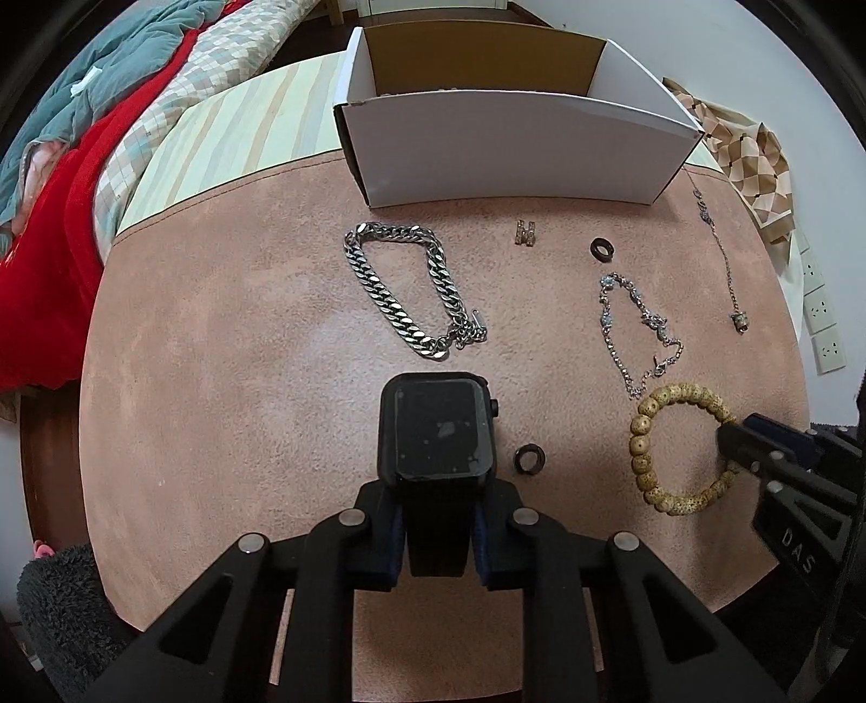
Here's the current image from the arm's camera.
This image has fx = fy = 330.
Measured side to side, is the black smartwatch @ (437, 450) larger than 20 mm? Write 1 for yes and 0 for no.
1
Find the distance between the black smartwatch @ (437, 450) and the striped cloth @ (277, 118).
As the crow flies, the black smartwatch @ (437, 450) to the striped cloth @ (277, 118) is 0.287 m.
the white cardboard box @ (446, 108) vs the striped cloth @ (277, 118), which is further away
For the white cardboard box @ (446, 108) versus the striped cloth @ (277, 118), the deeper object is the striped cloth.
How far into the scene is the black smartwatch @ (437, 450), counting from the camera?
The camera is separated from the black smartwatch @ (437, 450) by 0.089 m.
